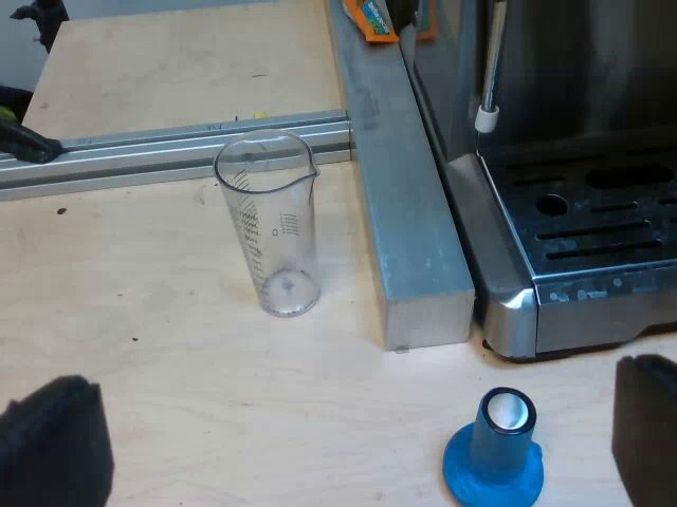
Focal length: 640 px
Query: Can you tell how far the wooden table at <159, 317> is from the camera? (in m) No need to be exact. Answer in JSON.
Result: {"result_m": 0.42}
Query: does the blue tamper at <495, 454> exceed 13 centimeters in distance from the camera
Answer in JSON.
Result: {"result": true}
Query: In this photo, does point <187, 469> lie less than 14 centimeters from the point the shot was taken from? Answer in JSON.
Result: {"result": false}
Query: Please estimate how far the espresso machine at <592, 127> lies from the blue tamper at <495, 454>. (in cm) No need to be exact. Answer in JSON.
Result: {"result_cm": 24}
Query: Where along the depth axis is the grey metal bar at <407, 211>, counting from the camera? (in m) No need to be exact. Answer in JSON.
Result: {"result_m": 0.40}
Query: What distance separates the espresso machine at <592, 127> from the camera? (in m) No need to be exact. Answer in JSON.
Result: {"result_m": 0.42}
